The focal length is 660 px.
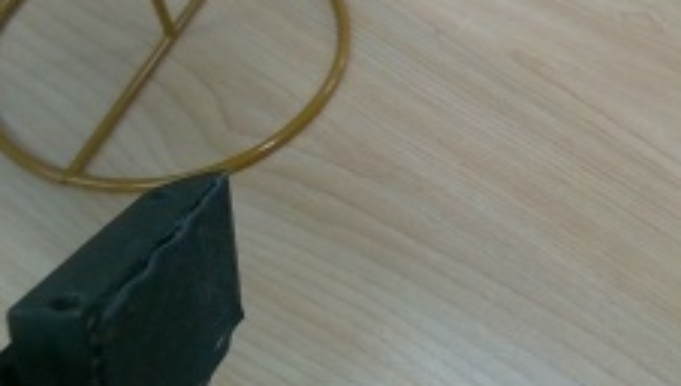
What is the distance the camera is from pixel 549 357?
0.710 feet

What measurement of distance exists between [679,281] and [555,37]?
0.13 m

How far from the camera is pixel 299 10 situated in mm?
308

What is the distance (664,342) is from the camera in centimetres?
21.5

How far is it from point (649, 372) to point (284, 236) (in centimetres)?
13.7

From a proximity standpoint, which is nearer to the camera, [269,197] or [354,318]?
[354,318]

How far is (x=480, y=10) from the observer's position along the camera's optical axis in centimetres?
30.1

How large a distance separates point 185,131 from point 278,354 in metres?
0.10

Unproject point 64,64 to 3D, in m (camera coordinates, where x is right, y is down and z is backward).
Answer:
(-0.116, -0.055, -0.297)

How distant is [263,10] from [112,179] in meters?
0.10

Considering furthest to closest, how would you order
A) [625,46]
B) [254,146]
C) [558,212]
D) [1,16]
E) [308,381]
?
[1,16], [625,46], [254,146], [558,212], [308,381]

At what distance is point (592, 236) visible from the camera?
23.8 centimetres

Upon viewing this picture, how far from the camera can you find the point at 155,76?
0.955 feet

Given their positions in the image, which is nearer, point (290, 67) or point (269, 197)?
point (269, 197)

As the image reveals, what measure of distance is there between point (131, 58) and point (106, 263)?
23.9cm

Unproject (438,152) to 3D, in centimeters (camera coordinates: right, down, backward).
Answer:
(4.0, -1.7, -26.2)

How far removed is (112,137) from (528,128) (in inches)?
6.60

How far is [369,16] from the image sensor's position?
0.30 m

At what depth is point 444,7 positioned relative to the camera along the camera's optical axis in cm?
30.4

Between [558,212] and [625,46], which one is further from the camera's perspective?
[625,46]

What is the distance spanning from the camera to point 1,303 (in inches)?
9.56

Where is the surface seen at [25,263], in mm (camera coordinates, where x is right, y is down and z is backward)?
(-108, 24, -250)

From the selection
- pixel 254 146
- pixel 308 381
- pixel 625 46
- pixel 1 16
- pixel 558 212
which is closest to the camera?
pixel 308 381
